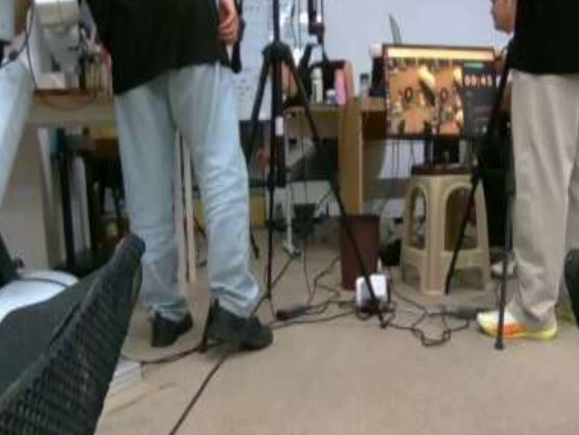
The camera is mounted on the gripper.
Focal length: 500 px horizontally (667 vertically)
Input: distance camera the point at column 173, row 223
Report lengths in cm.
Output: 160.2 cm
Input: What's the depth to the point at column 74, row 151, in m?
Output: 2.537 m
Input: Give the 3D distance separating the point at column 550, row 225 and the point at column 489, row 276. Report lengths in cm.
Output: 57.0 cm
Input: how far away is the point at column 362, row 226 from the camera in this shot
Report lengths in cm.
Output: 202.9 cm
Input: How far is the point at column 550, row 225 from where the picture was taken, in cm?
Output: 141.7 cm
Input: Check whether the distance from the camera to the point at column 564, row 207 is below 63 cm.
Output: nope
